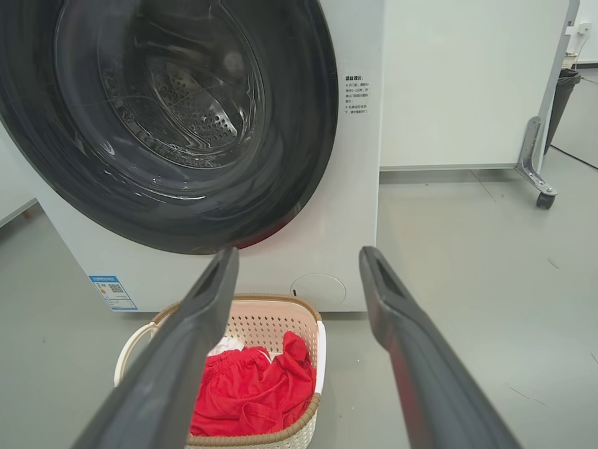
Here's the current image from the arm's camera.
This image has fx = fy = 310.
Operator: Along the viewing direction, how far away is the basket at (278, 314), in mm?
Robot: Roughly 538 mm from the viewpoint.
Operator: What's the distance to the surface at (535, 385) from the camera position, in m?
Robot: I'd say 0.486 m.
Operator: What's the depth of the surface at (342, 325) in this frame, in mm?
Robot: The surface at (342, 325) sits about 644 mm away.
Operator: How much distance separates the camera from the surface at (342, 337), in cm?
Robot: 61.8 cm, roughly.
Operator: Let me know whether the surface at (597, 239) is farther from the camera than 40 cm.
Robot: yes
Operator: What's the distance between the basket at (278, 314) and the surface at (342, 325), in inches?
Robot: Around 7.0 in, point to point.
